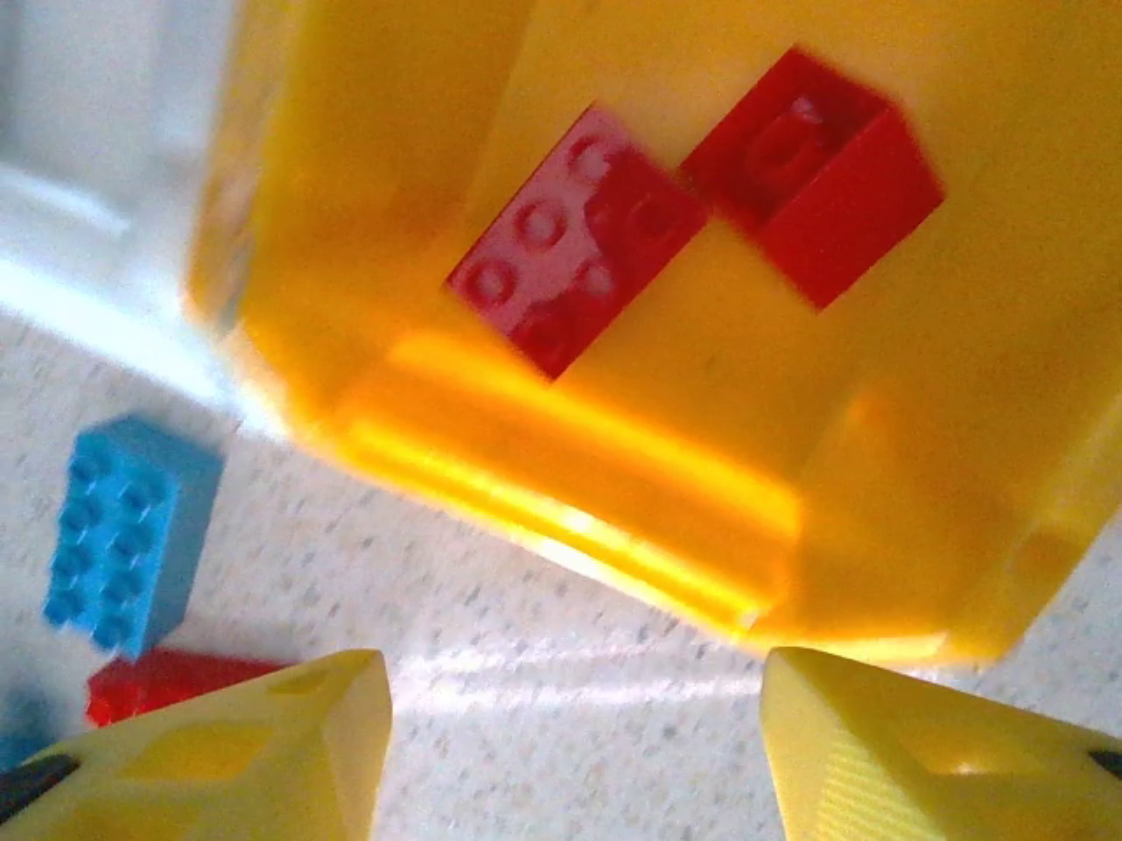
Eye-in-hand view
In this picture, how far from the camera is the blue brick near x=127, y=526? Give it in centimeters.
~18.3 cm
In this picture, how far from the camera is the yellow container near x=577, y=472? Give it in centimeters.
~14.3 cm
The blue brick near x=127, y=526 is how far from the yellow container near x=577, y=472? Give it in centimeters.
~12.8 cm
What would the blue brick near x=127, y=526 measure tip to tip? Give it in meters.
~0.067 m
